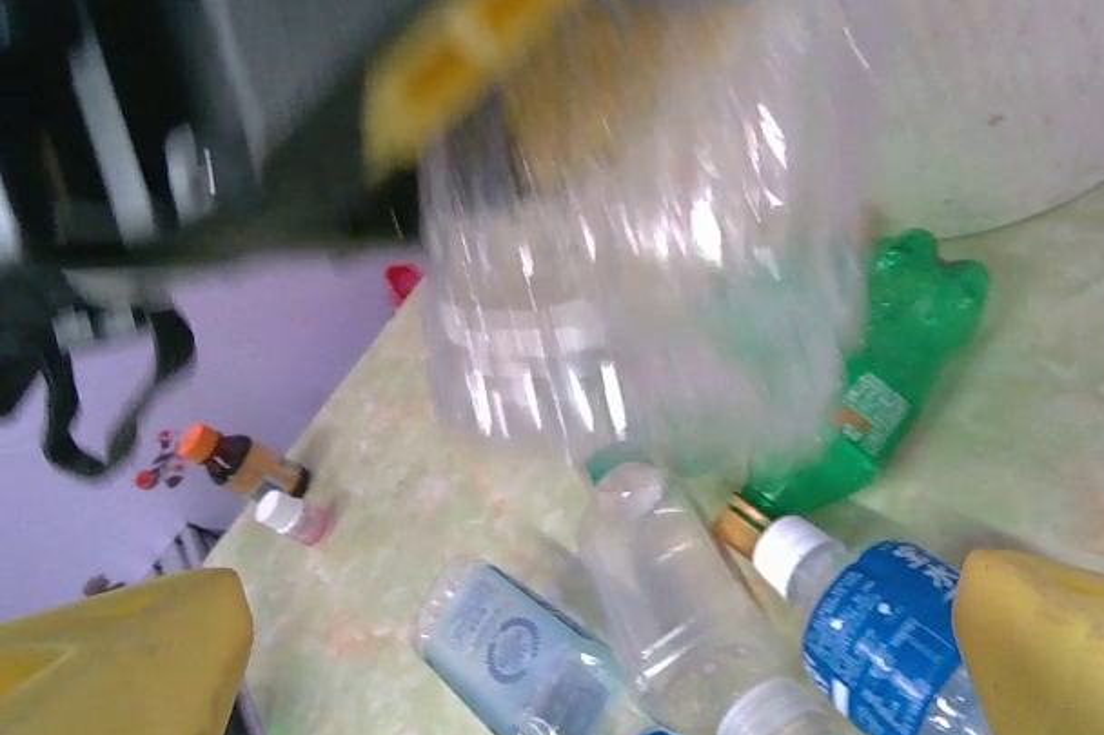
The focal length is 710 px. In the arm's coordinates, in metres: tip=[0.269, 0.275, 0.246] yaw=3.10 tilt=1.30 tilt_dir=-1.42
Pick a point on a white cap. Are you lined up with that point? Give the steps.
White cap: pixel (788, 539)
Spot straight below the gripper: below the picture
Offset right in the picture ≈ -0.030 m
Offset up in the picture ≈ 0.099 m
Picture right, in the arm's axes = (cos(yaw), sin(yaw)) = (cos(3.10), sin(3.10)) = (-0.999, 0.042)
Picture up, in the arm's axes = (-sin(yaw), cos(yaw)) = (-0.042, -0.999)
Move = offset right × picture right + offset up × picture up = -0.030 × (-0.999, 0.042) + 0.099 × (-0.042, -0.999) = (0.026, -0.100) m
Goal = tip + move = (0.269, 0.275) + (0.026, -0.100) = (0.295, 0.175) m
Length of the move = √(0.026² + (-0.100)²) = 0.103 m
Lined up (within 0.02 m)? 0.103 ≥ 0.02, so no
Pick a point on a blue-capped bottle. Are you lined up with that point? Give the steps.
Blue-capped bottle: pixel (518, 661)
Spot straight below the gripper: below the picture
Offset right in the picture ≈ -0.157 m
Offset up in the picture ≈ 0.077 m
Picture right, in the arm's axes = (cos(yaw), sin(yaw)) = (cos(3.10), sin(3.10)) = (-0.999, 0.042)
Picture up, in the arm's axes = (-sin(yaw), cos(yaw)) = (-0.042, -0.999)
Move = offset right × picture right + offset up × picture up = -0.157 × (-0.999, 0.042) + 0.077 × (-0.042, -0.999) = (0.154, -0.084) m
Goal = tip + move = (0.269, 0.275) + (0.154, -0.084) = (0.423, 0.191) m
Length of the move = √(0.154² + (-0.084)²) = 0.175 m
Lined up (within 0.02 m)? 0.175 ≥ 0.02, so no
